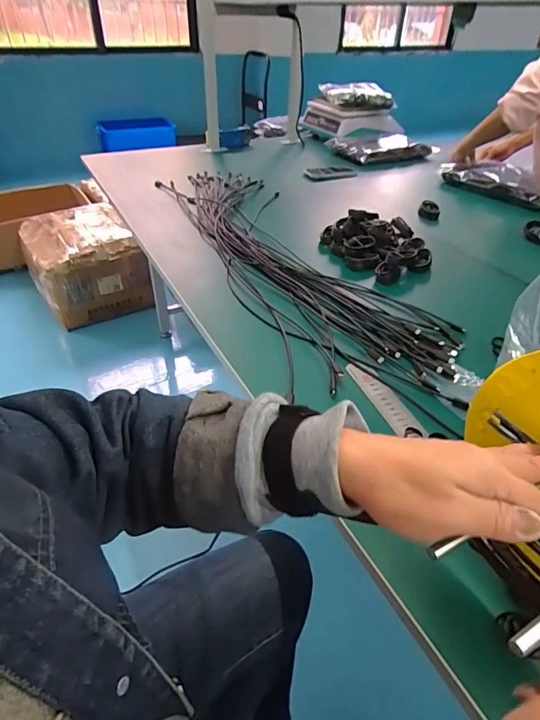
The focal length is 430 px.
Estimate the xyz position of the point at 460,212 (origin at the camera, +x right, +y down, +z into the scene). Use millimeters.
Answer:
(562, -433, 1276)

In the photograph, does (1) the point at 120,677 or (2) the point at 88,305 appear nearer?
(1) the point at 120,677

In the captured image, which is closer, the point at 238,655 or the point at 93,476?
the point at 93,476

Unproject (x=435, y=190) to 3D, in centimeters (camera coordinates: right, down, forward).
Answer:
(51.9, -53.1, 135.7)

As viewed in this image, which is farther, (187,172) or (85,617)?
(187,172)

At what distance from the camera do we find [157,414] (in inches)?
12.40

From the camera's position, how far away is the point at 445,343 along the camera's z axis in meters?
0.664

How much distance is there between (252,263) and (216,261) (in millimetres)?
93

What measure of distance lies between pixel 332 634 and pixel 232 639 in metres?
0.703

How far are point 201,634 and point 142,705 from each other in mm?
286

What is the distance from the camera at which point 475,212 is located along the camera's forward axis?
1257 millimetres

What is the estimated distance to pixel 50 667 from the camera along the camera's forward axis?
7.26 inches

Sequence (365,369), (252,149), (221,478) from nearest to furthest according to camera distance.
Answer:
1. (221,478)
2. (365,369)
3. (252,149)

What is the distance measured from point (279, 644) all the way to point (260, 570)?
10.3 cm

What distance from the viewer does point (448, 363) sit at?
24.67 inches

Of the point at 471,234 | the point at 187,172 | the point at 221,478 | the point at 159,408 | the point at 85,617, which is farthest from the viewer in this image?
the point at 187,172

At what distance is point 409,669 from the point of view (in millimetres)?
967

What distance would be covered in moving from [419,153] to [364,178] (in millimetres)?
345

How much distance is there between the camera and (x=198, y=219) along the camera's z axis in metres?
1.077

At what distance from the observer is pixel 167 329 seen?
6.892ft

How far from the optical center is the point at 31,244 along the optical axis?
84.46 inches

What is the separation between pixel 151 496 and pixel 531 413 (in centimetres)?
27.2

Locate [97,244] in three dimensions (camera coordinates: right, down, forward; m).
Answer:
(-0.799, -0.535, 2.006)
